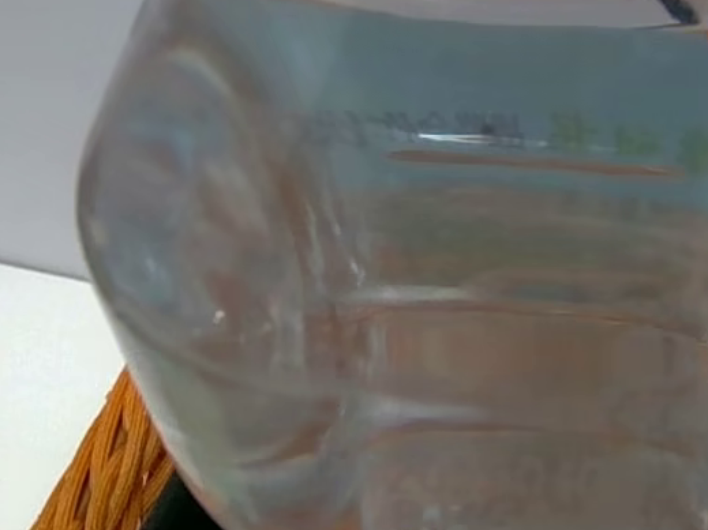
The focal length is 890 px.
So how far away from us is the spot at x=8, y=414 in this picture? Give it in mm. 282 mm
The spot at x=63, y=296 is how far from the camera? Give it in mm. 316 mm
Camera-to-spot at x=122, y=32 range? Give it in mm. 240 mm
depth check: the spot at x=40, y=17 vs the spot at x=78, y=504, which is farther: the spot at x=40, y=17
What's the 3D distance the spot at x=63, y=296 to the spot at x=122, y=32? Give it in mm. 112 mm
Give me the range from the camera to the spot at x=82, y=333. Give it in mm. 304 mm
